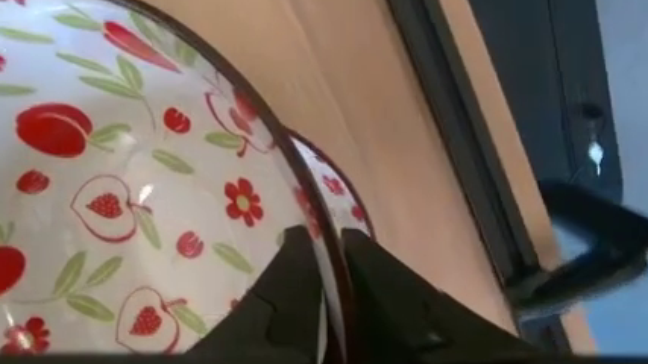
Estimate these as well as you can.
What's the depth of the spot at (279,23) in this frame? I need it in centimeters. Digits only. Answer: 24
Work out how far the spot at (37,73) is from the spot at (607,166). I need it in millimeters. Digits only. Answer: 589
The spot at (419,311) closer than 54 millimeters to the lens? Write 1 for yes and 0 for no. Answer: 0
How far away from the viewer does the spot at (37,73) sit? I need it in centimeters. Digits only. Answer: 13
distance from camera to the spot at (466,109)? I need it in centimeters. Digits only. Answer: 25
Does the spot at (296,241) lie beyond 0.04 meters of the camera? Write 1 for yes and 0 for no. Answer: 1
